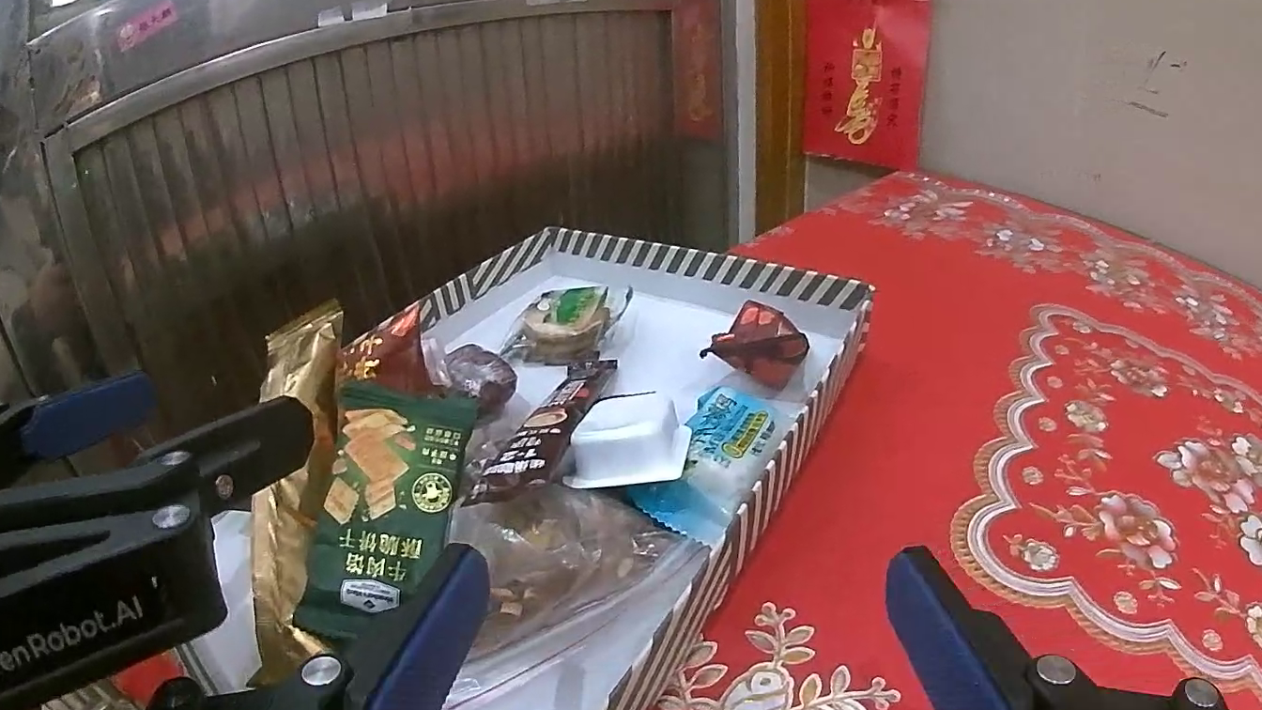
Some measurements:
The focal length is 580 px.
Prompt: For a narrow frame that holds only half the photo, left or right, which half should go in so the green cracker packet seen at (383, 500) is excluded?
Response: right

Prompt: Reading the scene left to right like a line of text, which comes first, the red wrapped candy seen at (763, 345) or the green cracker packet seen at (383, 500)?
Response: the green cracker packet

